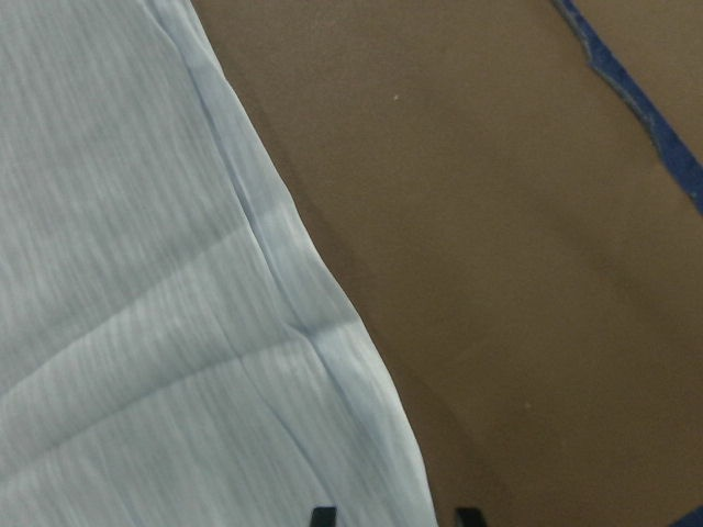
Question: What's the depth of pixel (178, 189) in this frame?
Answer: 0.186 m

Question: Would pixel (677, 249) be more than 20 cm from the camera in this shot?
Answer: no

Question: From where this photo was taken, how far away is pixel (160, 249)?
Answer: 0.182 m

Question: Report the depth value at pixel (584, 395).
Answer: 0.162 m

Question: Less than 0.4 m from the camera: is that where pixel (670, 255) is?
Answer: yes

